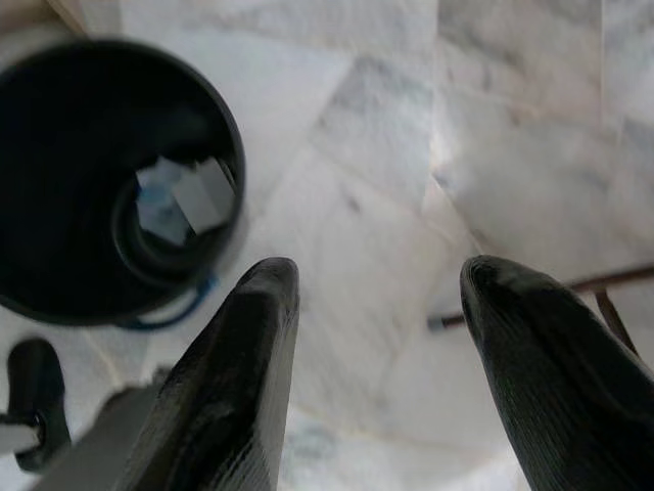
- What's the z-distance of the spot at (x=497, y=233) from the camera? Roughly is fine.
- 717 millimeters
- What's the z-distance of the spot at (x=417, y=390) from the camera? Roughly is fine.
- 689 millimeters
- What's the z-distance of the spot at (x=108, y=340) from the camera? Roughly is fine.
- 646 millimeters
